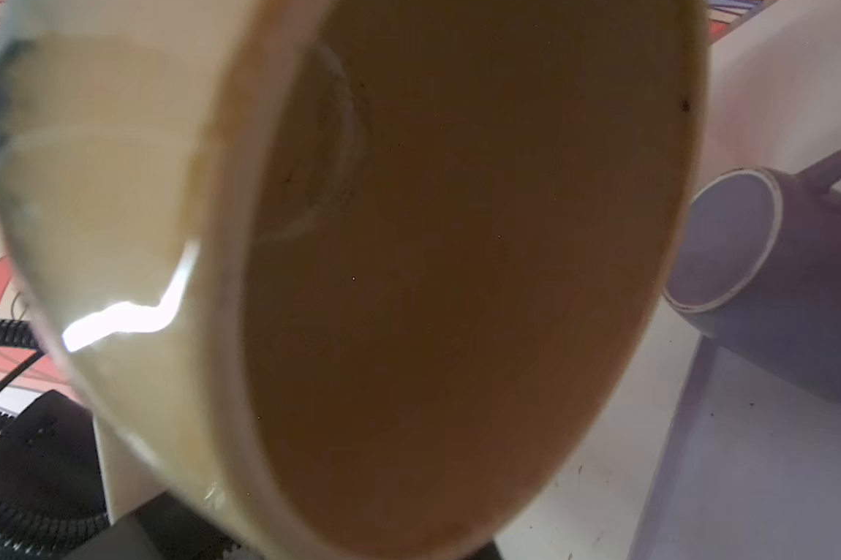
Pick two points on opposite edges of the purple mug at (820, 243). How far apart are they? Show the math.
True size ≈ 10.4 cm
Opposite edges: (811, 393), (826, 158)
Size in pixels = √((826 − 811)² + (393 − 158)²) = 235 px
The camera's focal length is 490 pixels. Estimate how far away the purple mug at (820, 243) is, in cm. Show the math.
Depth = focal length × true size / size in pixels = 490 × 10.4 / 235 = 21.7 cm
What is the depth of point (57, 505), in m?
0.193
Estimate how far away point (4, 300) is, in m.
0.714
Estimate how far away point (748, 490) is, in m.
0.264
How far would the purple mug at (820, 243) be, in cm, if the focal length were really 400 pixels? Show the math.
Depth = focal length × true size / size in pixels = 400 × 10.4 / 235 = 17.7 cm
